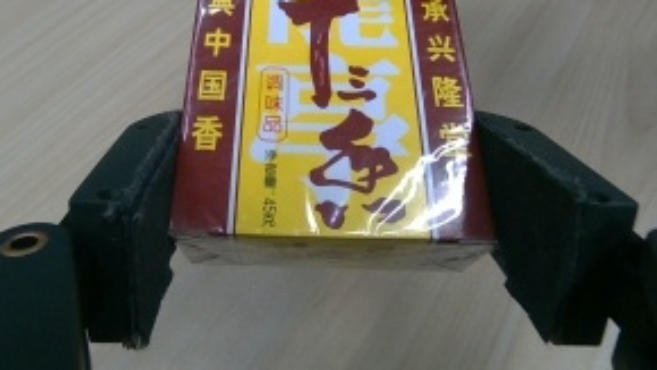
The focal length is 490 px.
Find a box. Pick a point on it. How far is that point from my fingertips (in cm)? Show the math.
Where the fingertips would meet: pixel (325, 148), depth ≈ 11.4 cm
Box: pixel (331, 171), depth ≈ 8.1 cm
Forward = object depth - fingertip depth = 8.1 - 11.4 = -3.3 cm
Right of the fingertips ≈ -0.2 cm
Down from the fingertips ≈ 0.2 cm
Straight-line distance = sqrt(forward^2 + right^2 + down^2) = sqrt((-3.3)^2 + (-0.2)^2 + 0.2^2) = 3.3 cm
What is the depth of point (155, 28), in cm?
29.0
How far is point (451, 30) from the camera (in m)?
0.094
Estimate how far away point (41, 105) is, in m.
0.260
